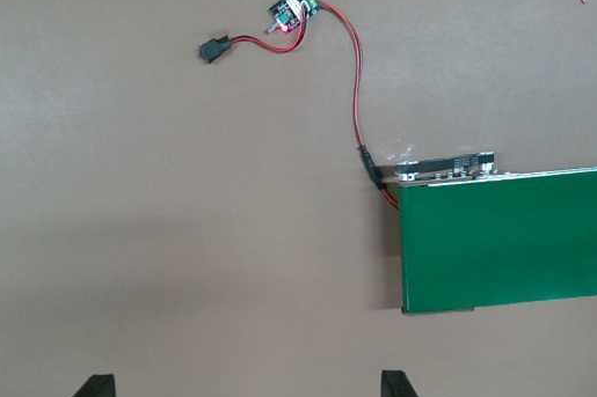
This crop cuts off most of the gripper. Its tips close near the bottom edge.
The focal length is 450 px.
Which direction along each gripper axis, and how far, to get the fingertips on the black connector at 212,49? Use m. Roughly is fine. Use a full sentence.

In the end effector's own frame, reaching the black connector at 212,49 takes a move of 0.07 meters left, 0.22 meters up and 0.38 meters forward.

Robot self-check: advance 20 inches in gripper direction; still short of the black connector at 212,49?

no

